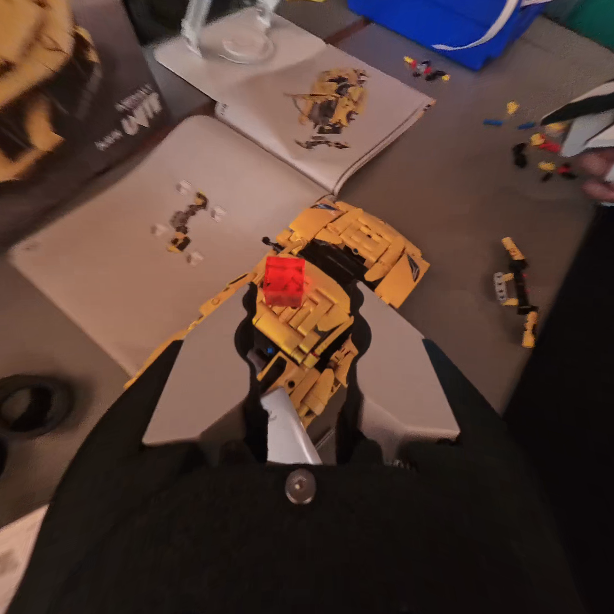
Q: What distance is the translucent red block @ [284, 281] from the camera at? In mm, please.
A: I'd say 159 mm.
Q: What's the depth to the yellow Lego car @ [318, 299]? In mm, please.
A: It's about 182 mm away.
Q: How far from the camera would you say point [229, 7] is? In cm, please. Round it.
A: Point [229, 7] sits about 47 cm away.
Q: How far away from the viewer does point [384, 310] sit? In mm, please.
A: Roughly 107 mm from the viewpoint.
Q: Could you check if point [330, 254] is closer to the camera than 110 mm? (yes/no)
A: no
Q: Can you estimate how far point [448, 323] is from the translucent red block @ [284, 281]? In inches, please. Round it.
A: That's roughly 7 in.
